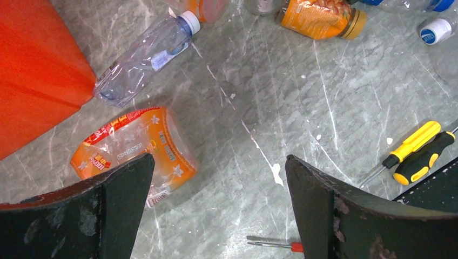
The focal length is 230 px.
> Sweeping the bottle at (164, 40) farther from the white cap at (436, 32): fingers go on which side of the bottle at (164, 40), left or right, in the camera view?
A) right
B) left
A
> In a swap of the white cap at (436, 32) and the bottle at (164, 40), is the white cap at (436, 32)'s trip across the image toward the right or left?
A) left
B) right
A
